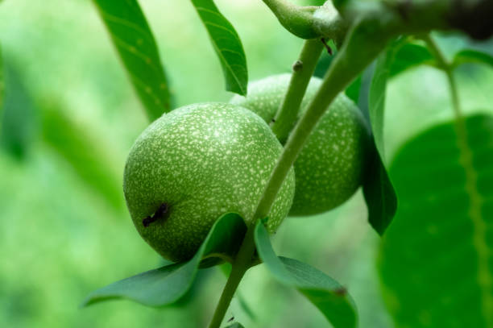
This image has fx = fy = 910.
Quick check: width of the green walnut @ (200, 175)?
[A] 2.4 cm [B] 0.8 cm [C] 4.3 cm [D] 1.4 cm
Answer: C
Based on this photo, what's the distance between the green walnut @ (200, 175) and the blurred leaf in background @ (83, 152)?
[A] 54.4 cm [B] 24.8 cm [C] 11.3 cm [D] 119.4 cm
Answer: B
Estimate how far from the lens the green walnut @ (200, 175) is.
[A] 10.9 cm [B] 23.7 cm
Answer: B
